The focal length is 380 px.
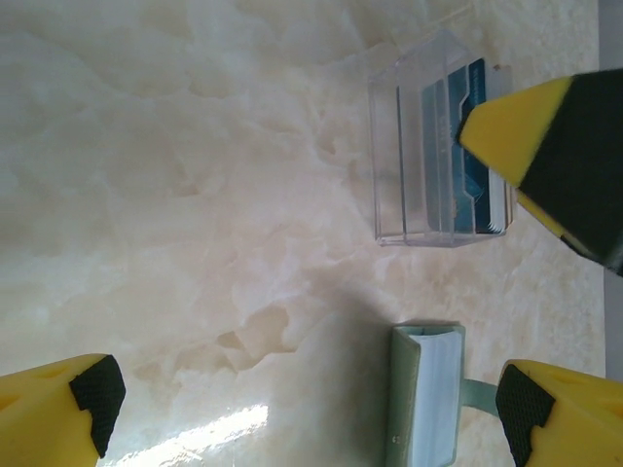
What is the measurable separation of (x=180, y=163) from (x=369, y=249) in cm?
12.4

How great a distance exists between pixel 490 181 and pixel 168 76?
0.571 ft

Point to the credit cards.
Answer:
(485, 210)

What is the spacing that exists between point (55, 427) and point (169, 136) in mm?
118

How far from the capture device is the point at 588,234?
11.0 centimetres

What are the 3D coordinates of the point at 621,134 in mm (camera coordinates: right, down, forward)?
(88, -29, 106)

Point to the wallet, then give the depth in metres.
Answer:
[428, 389], 0.254 metres

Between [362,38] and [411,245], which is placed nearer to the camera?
[362,38]

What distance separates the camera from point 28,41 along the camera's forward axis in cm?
12.9

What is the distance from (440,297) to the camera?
28.5 centimetres

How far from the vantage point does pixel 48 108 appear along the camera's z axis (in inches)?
5.23

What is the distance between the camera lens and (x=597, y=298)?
533 millimetres

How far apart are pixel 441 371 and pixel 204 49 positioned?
245 mm

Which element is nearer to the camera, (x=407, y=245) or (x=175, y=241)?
(x=175, y=241)

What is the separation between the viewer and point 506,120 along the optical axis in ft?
0.422

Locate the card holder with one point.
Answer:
(418, 146)

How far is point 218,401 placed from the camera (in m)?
0.173

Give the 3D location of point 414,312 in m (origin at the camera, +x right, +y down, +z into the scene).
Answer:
(0.076, 0.053, 0.265)

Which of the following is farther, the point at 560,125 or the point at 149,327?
the point at 149,327

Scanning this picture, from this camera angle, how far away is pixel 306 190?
20.5 cm
